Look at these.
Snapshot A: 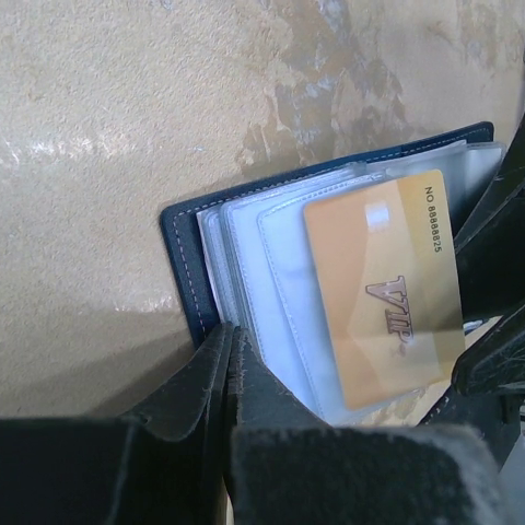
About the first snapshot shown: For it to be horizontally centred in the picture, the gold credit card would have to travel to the left.
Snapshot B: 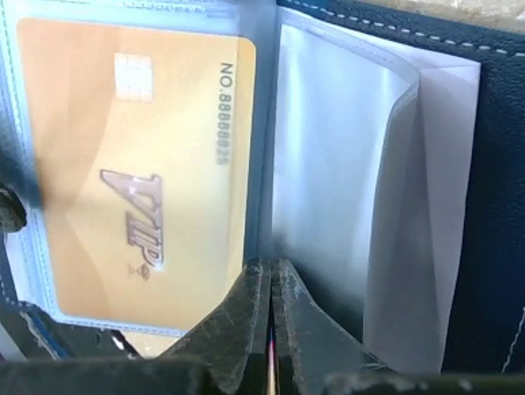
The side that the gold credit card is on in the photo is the left.
